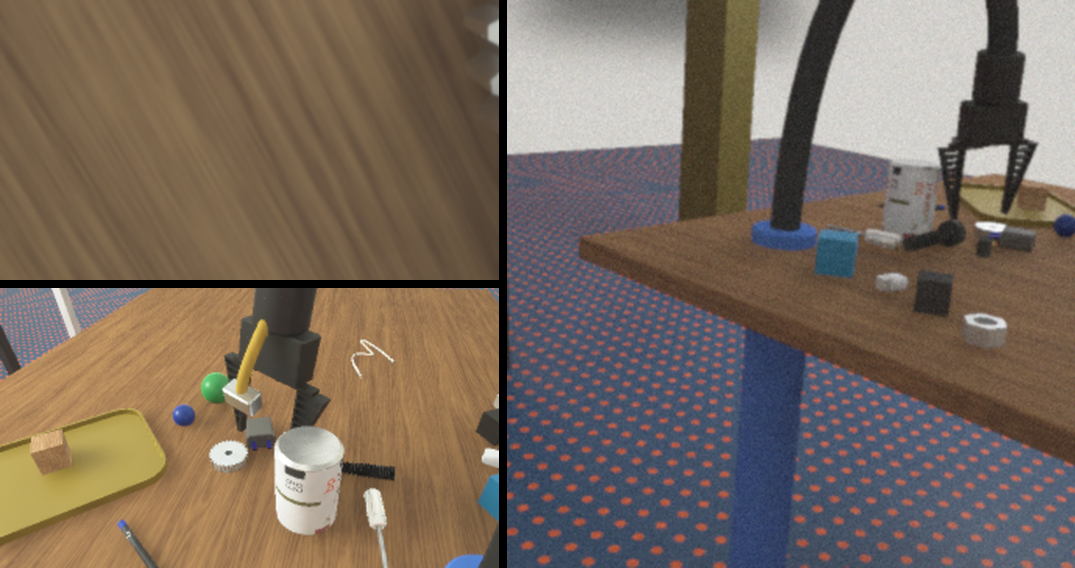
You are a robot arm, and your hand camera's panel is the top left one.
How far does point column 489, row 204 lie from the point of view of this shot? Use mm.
About 131mm

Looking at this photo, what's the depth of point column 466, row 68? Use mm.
About 127mm

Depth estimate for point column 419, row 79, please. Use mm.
About 127mm

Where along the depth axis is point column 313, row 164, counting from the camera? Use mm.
About 130mm

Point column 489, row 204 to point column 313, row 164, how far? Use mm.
About 25mm

